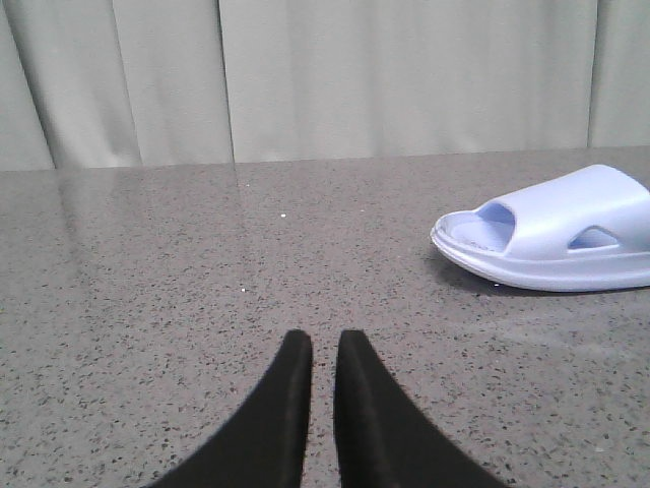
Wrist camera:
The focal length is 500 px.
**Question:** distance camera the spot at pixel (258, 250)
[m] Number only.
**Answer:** 0.392

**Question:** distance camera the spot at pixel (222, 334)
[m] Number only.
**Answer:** 0.288

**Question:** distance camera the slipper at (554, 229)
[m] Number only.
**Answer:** 0.303

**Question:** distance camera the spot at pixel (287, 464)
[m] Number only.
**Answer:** 0.065

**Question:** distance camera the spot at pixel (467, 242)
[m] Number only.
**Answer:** 0.333

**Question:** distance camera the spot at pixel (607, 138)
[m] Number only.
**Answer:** 0.610

